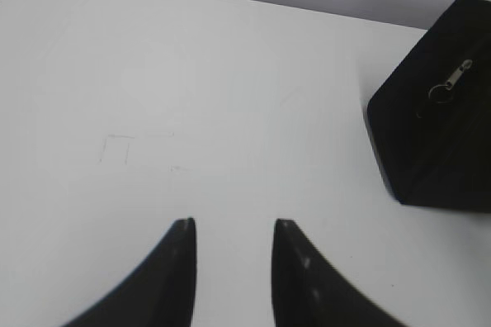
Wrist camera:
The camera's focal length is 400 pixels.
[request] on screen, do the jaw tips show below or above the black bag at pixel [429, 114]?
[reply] In the shot, the jaw tips are below the black bag at pixel [429, 114].
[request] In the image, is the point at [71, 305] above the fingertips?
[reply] No.
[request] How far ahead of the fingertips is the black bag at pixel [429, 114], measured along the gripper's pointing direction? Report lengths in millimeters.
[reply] About 263 millimeters.
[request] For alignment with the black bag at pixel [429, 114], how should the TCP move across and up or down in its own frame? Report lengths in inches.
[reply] It's 7.2 inches right and 1.5 inches down in the gripper's frame.
